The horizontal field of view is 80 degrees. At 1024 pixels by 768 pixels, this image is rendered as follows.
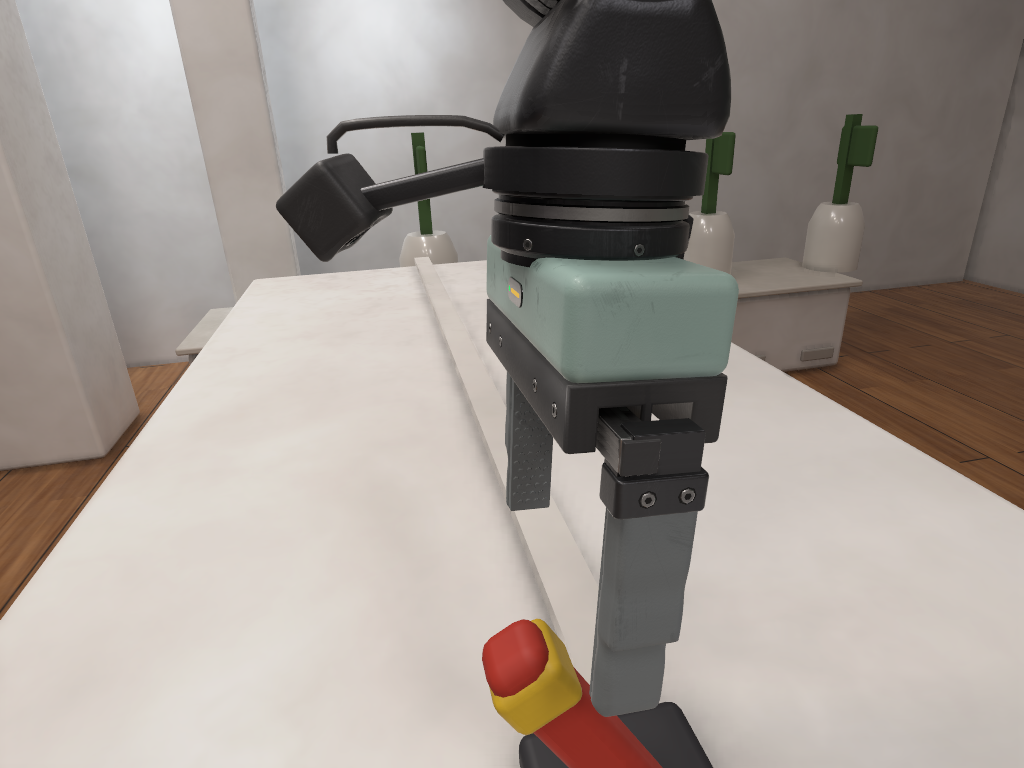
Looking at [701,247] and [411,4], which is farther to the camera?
[411,4]

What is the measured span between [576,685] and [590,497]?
0.383 m

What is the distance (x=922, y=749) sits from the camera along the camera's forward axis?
1.168ft

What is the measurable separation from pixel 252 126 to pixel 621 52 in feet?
9.466

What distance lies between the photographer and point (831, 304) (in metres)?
2.959

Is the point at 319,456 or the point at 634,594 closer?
the point at 634,594

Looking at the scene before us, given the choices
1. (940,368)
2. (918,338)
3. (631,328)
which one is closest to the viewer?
(631,328)

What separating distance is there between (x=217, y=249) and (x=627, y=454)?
3.698 meters

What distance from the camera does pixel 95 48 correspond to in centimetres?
292.8

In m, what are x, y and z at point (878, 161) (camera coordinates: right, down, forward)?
(2.422, -1.470, 4.047)

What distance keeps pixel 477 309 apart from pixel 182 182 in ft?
8.952

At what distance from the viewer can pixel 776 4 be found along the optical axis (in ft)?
11.595

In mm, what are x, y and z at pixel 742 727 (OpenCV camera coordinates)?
(140, 209, 373)

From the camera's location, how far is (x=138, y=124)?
307.8 centimetres

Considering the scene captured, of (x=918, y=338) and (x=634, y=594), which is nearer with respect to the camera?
(x=634, y=594)

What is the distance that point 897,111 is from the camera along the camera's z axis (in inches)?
155.28

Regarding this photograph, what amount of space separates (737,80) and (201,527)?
3.981 m

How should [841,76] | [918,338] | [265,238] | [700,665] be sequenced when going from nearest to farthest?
[700,665]
[265,238]
[918,338]
[841,76]

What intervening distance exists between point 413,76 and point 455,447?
3.109 metres

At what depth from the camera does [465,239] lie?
3647 millimetres

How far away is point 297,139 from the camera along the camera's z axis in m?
3.258

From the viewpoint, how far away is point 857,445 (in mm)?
682

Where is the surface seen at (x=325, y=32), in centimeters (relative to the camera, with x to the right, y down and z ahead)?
(-94.6, -178.2, 310.6)
